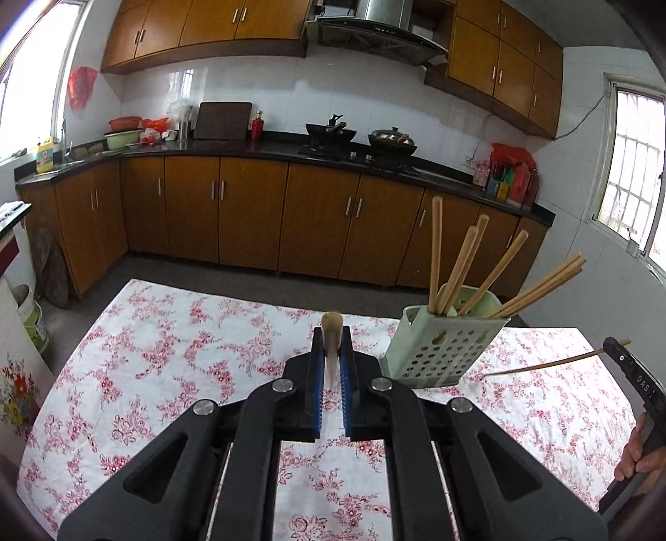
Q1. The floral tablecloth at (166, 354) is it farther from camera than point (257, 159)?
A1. no

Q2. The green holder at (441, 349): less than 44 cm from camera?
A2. yes

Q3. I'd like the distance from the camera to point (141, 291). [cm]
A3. around 36.9 cm

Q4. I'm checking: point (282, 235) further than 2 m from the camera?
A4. no

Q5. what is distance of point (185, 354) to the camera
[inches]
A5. around 11.6 in

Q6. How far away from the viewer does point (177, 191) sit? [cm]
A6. around 124.4 cm

